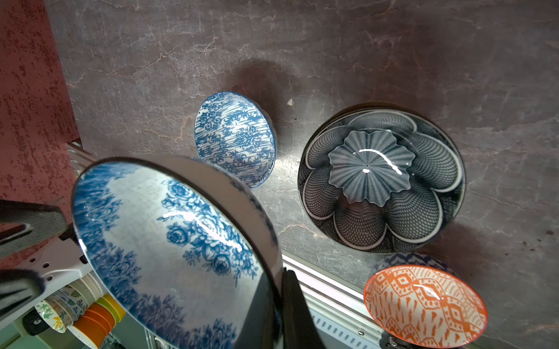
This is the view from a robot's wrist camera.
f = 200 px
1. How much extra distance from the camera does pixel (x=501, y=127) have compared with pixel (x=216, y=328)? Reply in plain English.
The depth of pixel (x=501, y=127) minus the depth of pixel (x=216, y=328) comes out to 65 mm.
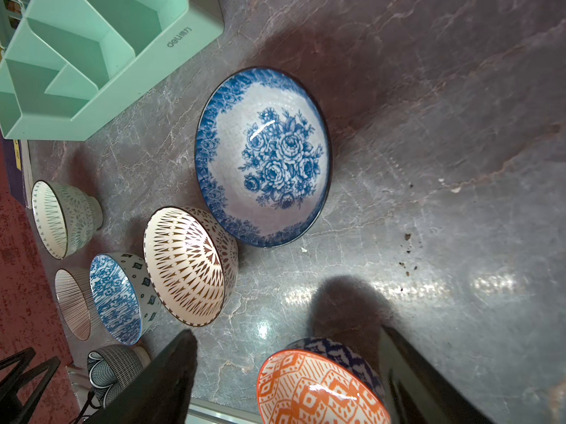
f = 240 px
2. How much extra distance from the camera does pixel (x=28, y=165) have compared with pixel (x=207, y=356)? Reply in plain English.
The depth of pixel (x=28, y=165) minus the depth of pixel (x=207, y=356) comes out to 182 mm.
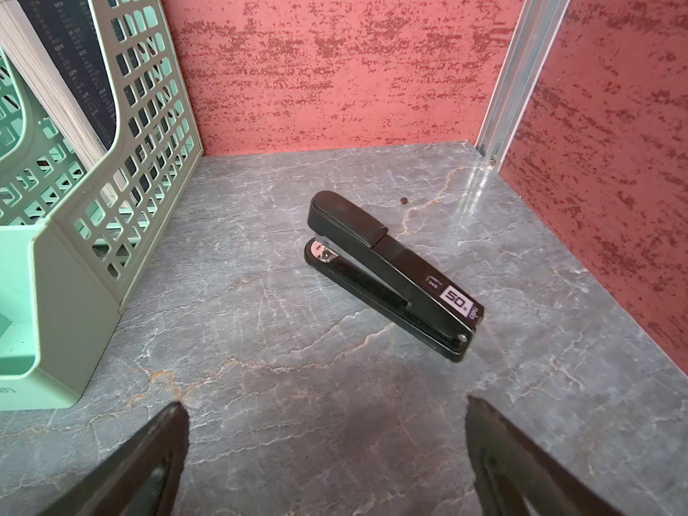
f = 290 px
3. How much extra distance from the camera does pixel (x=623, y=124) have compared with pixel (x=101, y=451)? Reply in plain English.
The depth of pixel (x=623, y=124) minus the depth of pixel (x=101, y=451) comes out to 140 mm.
